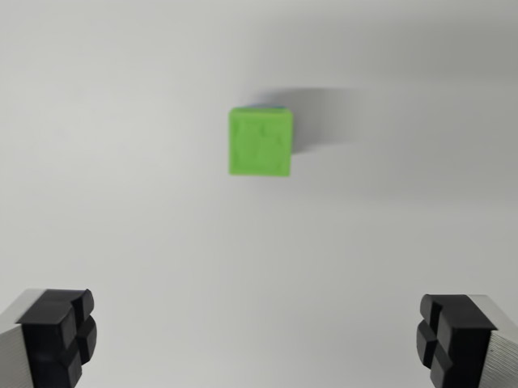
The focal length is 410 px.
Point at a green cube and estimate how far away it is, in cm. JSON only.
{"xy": [261, 131], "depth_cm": 35.3}
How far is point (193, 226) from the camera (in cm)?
48.6
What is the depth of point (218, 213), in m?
0.481
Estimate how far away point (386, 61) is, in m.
0.435
